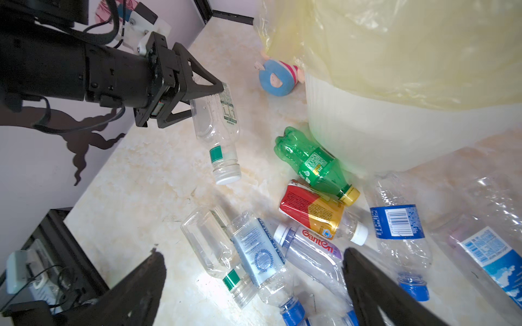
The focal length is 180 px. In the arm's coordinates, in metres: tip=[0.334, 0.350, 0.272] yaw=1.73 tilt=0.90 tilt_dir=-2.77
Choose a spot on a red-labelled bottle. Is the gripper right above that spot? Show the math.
Red-labelled bottle: at (308, 208)
Spot straight below the gripper: (286, 246)
Offset right in the image ≈ 0.038 m
Offset up in the image ≈ 0.050 m
Image right, in the arm's axes = (cos(yaw), sin(yaw)) = (cos(1.73), sin(1.73)) = (-0.159, 0.987)
Image up, in the arm's axes = (-sin(yaw), cos(yaw)) = (-0.987, -0.159)
Move = offset right · image right + offset up · image up = 0.038 · (-0.159, 0.987) + 0.050 · (-0.987, -0.159) = (-0.055, 0.030) m
Target = tip + move = (0.334, 0.350) + (-0.055, 0.030) = (0.279, 0.380) m
Distance to move = √((-0.055)² + 0.030²) = 0.063 m
Lined up (within 0.02 m)? 0.063 ≥ 0.02, so no
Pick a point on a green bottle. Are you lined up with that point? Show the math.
Green bottle: at (310, 161)
Spot straight below the gripper: (286, 246)
Offset right in the image ≈ 0.051 m
Offset up in the image ≈ 0.120 m
Image right, in the arm's axes = (cos(yaw), sin(yaw)) = (cos(1.73), sin(1.73)) = (-0.159, 0.987)
Image up, in the arm's axes = (-sin(yaw), cos(yaw)) = (-0.987, -0.159)
Move = offset right · image right + offset up · image up = 0.051 · (-0.159, 0.987) + 0.120 · (-0.987, -0.159) = (-0.127, 0.031) m
Target = tip + move = (0.334, 0.350) + (-0.127, 0.031) = (0.207, 0.381) m
Distance to move = √((-0.127)² + 0.031²) = 0.131 m
Lined up (within 0.02 m)? 0.131 ≥ 0.02, so no
